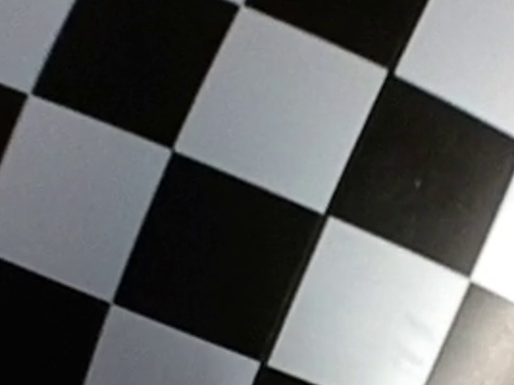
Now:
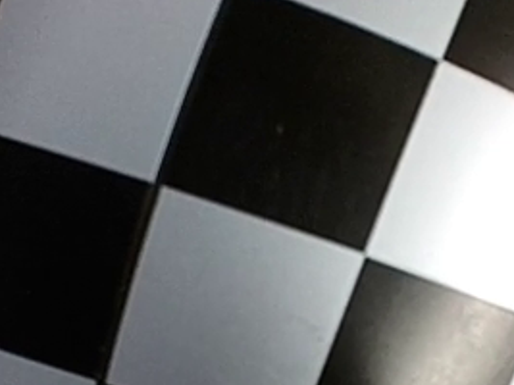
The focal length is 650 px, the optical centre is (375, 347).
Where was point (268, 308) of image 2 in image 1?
[398, 315]
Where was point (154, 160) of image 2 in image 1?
[326, 197]
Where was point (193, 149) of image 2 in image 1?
[354, 191]
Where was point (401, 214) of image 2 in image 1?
[495, 252]
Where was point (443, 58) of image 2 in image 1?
out of view
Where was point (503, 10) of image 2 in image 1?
out of view
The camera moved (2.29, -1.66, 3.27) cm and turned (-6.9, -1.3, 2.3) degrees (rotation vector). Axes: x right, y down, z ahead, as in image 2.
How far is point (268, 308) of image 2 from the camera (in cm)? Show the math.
Match in image 1: (398, 315)
Lens distortion: small
Corrected for the turn = (398, 315) rotated by (6.9, 1.3, -2.3) degrees = (410, 234)
Shift in x = 410 − 268 = 142 px
Pixels from centre = 410 − 375 = 35 px
Depth = (focal length × move right − pixels from centre × move ahead) ÷ shift = (650 × 2.29 − 35 × 3.27) ÷ 142 = (1488.5 − 114.45) ÷ 142 = 1374.05 ÷ 142 = 9.7 cm
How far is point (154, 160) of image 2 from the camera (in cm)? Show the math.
Match in image 1: (326, 197)
Lens distortion: too large to triangulate
Depth by eye ≈ 8.6 cm
